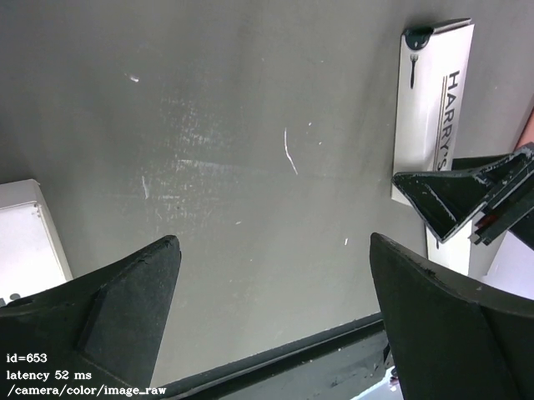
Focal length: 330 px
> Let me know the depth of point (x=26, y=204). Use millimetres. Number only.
131
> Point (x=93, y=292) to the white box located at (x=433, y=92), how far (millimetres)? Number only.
292
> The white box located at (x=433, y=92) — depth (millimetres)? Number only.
277
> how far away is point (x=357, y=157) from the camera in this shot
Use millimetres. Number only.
300
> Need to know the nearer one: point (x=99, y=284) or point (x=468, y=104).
point (x=99, y=284)
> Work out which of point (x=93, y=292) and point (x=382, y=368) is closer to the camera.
point (x=93, y=292)
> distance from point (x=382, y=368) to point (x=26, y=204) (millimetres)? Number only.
554
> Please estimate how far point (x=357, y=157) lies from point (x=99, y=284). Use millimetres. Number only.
254
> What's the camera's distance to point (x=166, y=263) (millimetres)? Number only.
131
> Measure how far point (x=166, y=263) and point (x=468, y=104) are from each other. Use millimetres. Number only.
404
